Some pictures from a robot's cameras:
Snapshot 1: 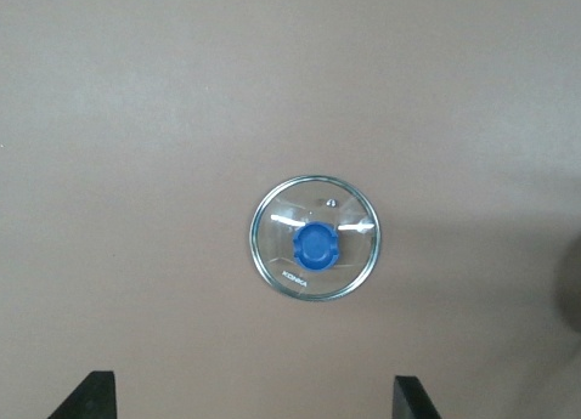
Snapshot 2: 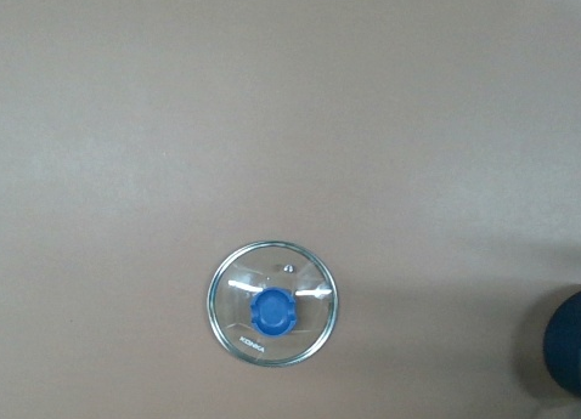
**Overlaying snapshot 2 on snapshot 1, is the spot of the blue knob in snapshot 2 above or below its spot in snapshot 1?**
Below

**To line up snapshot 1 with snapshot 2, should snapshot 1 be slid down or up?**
Down

